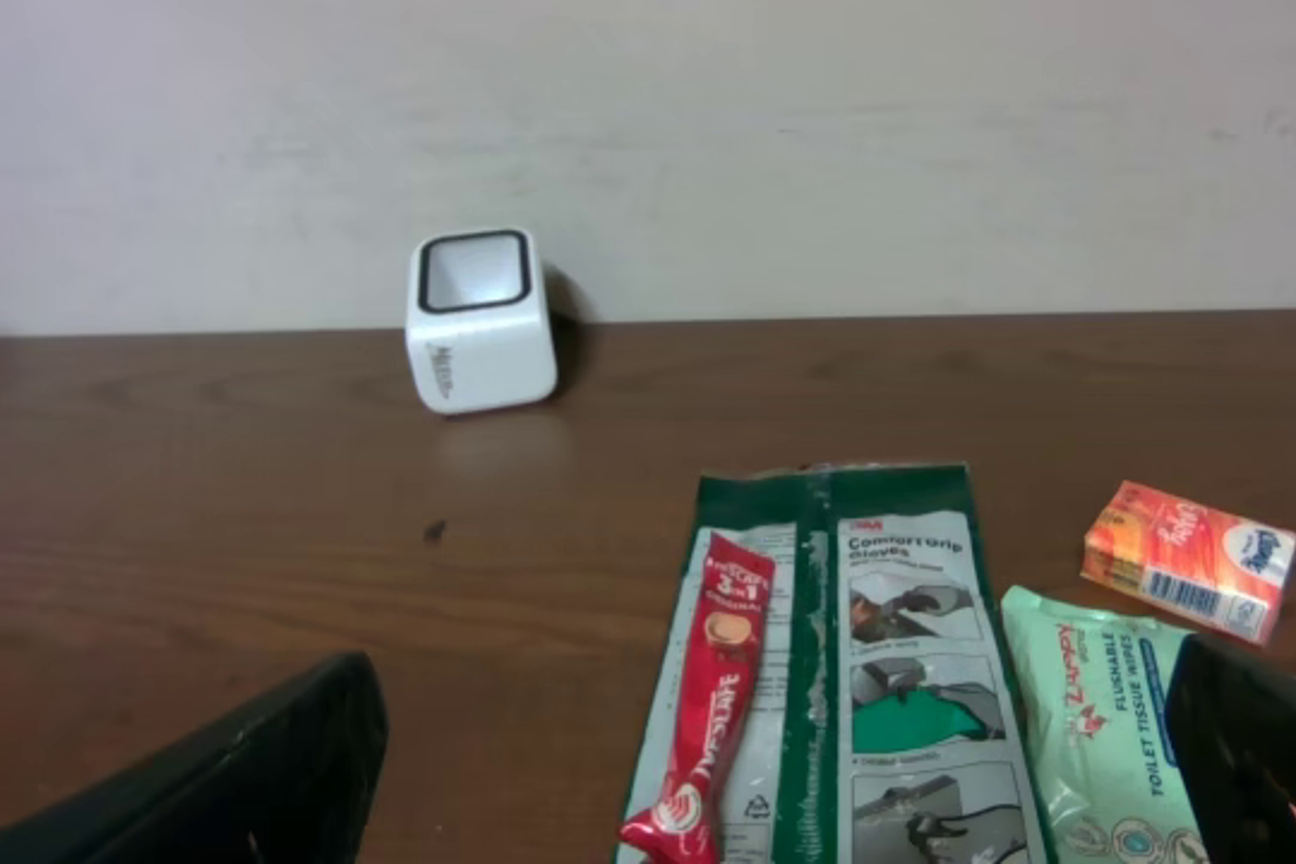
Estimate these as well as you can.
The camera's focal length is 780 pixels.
Q: If you number the objects in this photo along a horizontal line so that the orange tissue pack @ <1177, 553> gets a smaller number than the packet @ <668, 829>, do you start counting from the right or left?
A: Right.
Q: If you cut the photo vertically between the packet @ <668, 829> and the pale green wipes pack @ <1095, 656>, would the pale green wipes pack @ <1095, 656> be on the right-hand piece?
A: Yes.
Q: Does the orange tissue pack @ <1177, 553> appear somewhere other than right of the photo's centre?
A: No.
